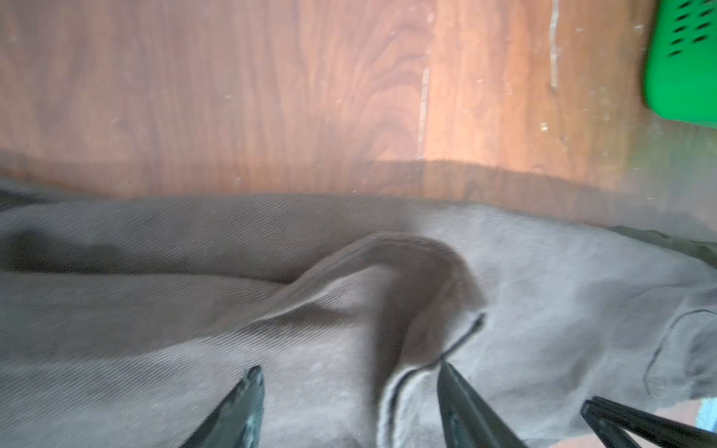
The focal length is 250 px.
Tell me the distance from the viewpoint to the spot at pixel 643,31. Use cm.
20.4 cm
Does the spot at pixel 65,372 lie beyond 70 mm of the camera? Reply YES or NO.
YES
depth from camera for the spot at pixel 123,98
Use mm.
100 mm
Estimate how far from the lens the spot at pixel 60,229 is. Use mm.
98 mm
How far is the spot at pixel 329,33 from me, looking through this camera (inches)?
4.8 in
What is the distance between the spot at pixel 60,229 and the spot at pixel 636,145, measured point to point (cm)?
39.9 cm
